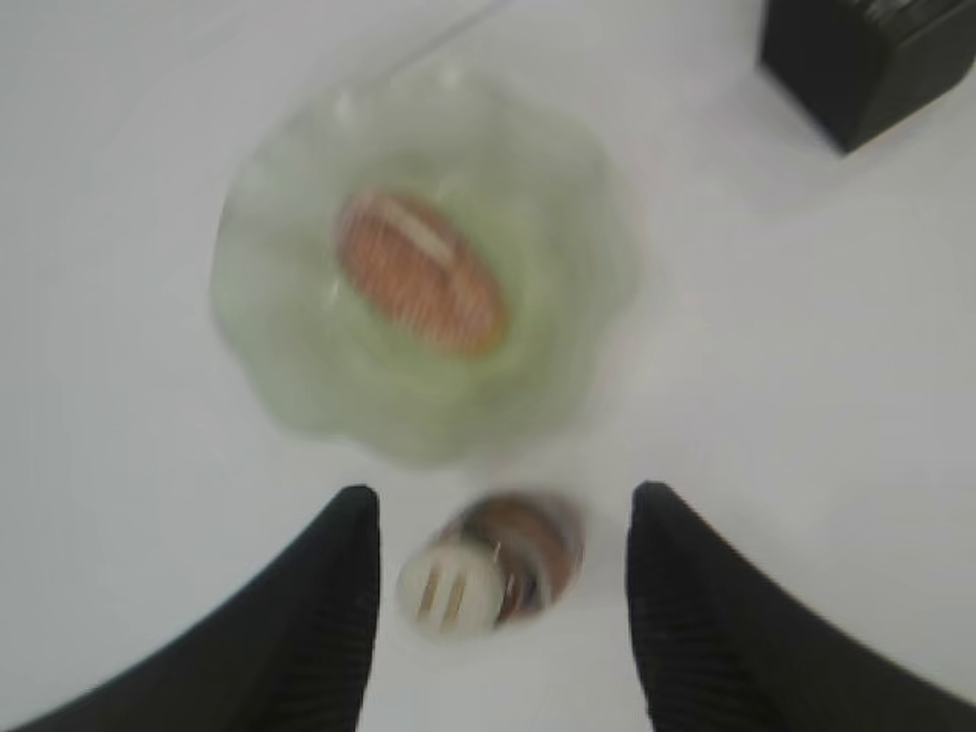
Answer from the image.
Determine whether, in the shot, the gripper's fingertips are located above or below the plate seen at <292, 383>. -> Below
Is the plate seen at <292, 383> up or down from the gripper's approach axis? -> Down
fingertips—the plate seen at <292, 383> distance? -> Roughly 0.289 m
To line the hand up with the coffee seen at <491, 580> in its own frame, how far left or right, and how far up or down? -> Left 0.002 m, down 0.076 m
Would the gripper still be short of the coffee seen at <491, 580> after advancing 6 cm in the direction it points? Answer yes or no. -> Yes
